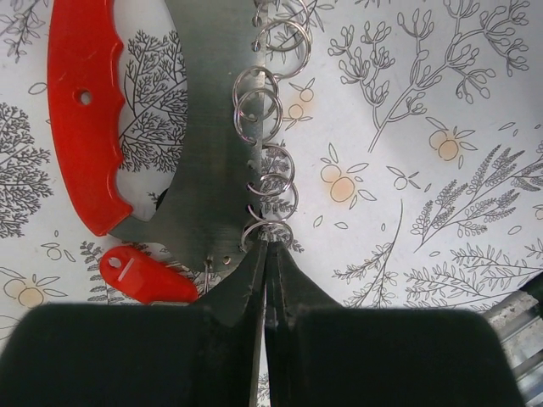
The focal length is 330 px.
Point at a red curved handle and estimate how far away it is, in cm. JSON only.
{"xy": [81, 127], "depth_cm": 13.7}
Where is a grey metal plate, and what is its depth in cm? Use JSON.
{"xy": [208, 170], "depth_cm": 15.0}
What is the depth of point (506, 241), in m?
0.179
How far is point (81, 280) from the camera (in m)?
0.154
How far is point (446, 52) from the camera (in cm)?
15.6
